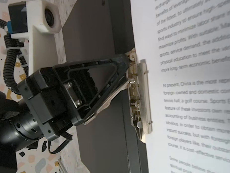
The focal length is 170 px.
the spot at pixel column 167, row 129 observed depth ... 15.2 centimetres
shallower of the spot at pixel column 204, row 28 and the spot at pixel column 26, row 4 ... the spot at pixel column 204, row 28
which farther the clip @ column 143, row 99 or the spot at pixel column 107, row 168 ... the spot at pixel column 107, row 168
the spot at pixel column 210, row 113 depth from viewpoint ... 11.5 centimetres
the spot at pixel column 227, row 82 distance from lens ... 10.5 centimetres
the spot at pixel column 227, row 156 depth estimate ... 10.7 centimetres
